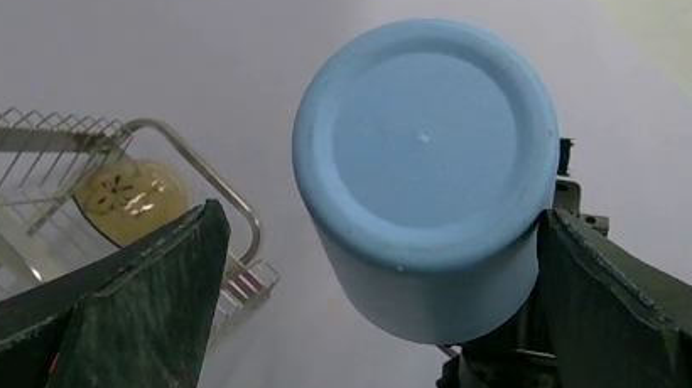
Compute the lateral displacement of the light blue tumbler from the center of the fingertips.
Right 10mm.
